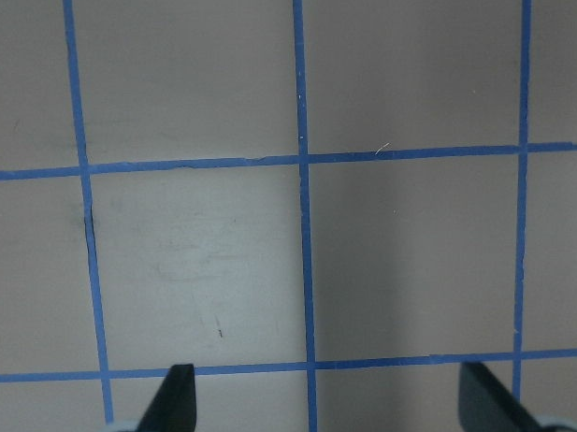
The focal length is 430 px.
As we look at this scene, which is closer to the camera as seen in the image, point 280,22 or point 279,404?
point 280,22

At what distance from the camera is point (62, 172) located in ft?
1.56

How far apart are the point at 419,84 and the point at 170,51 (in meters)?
0.27

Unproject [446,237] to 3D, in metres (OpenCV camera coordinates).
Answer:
(0.177, 0.024, 0.483)

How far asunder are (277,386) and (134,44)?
0.41 m

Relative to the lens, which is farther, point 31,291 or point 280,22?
point 31,291

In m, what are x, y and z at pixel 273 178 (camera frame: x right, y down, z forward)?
(-0.016, -0.042, 0.477)

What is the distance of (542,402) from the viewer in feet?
1.67

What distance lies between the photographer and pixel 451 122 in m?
0.47

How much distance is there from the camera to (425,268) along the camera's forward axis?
488mm

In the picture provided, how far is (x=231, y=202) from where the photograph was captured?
480 millimetres

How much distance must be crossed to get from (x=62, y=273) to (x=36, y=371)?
0.406 feet

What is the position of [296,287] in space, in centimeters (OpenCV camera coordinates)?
(1.0, 8.1, 49.2)

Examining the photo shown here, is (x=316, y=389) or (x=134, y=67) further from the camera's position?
(x=316, y=389)

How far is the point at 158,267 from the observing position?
0.49m

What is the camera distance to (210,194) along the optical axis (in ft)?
1.57

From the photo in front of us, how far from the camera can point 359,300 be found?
1.618 ft

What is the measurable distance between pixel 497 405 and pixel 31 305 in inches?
20.43

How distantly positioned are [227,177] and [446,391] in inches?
14.01

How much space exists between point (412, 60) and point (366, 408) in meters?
0.40

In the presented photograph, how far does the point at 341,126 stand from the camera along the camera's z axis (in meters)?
0.47
